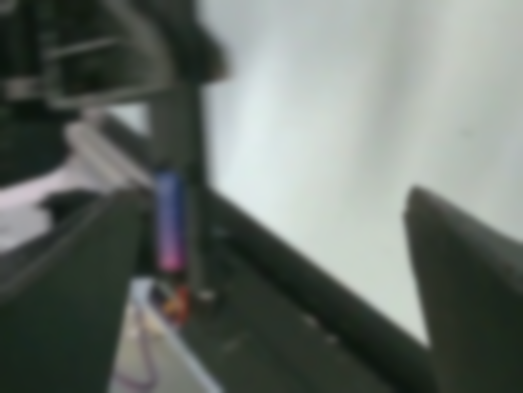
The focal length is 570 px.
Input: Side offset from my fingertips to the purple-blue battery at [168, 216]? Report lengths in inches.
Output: 1.6 inches left
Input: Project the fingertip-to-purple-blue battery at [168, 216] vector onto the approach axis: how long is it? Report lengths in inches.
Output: 1.4 inches
